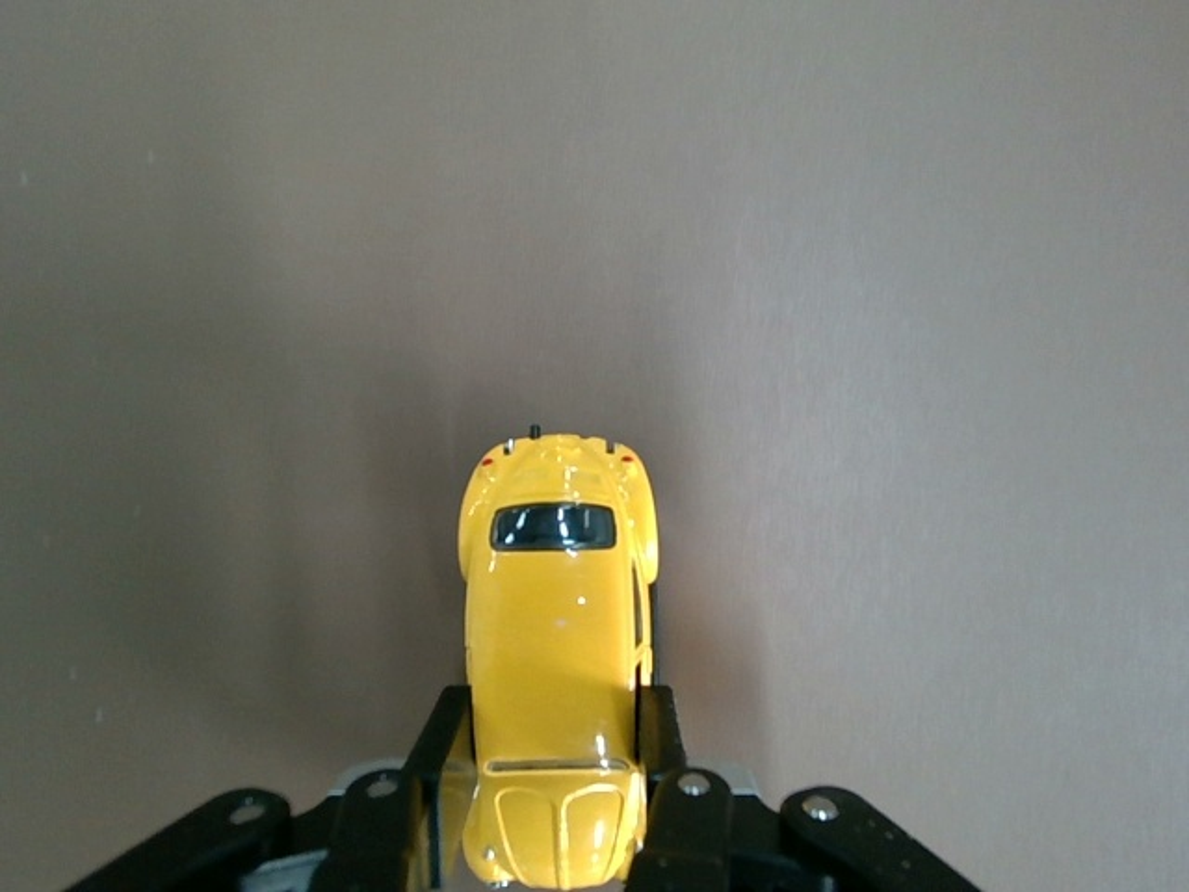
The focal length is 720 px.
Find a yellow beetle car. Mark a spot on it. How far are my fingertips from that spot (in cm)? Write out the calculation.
Where the fingertips would meet: at (555, 726), depth ≈ 16.4 cm
Yellow beetle car: at (560, 511), depth ≈ 14.6 cm
Forward = object depth - fingertip depth = 14.6 - 16.4 = -1.8 cm
Right of the fingertips ≈ 0.2 cm
Down from the fingertips ≈ -5.1 cm
Straight-line distance = √(forward² + right² + down²) = √((-1.8)² + 0.2² + (-5.1)²) = 5.4 cm
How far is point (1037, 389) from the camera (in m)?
0.17
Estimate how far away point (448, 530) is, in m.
0.18
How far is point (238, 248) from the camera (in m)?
0.19
